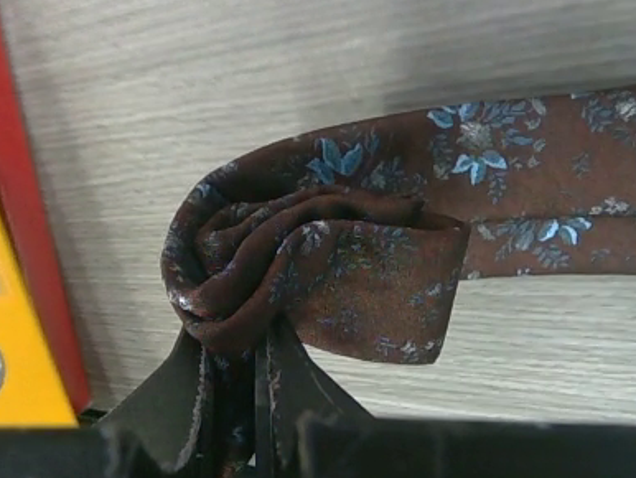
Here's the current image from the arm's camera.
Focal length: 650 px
lens-to-spot at x=628, y=93 distance: 16.2 centimeters
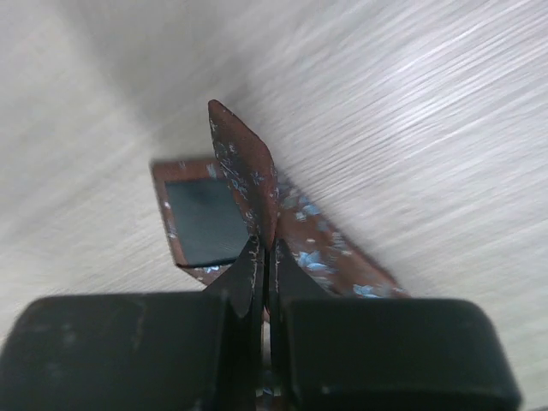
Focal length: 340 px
lens-to-spot at x=488, y=32 distance: 13.0 centimeters
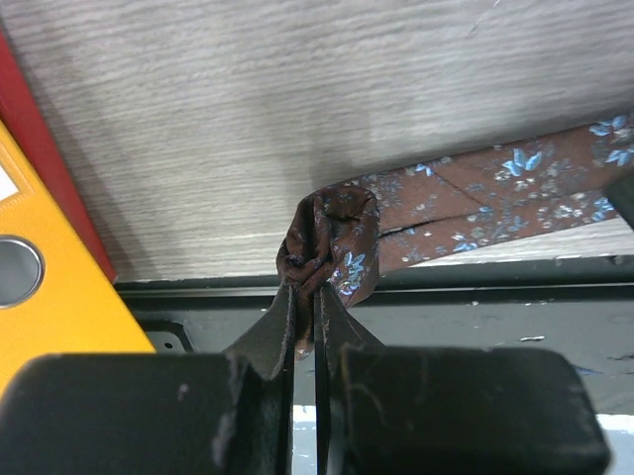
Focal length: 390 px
lens-to-spot at x=167, y=342 distance: 27.6 centimeters
